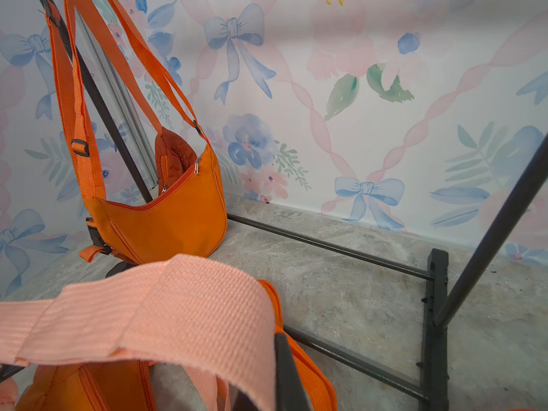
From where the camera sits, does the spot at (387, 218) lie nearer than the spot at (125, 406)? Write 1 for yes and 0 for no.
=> 0
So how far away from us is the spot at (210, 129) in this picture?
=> 0.641 m
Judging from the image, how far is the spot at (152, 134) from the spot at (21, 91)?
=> 0.279 m
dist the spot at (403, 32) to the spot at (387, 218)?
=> 0.331 m
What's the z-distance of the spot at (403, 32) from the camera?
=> 0.375 m
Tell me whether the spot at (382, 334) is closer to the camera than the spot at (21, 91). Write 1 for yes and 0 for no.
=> 1
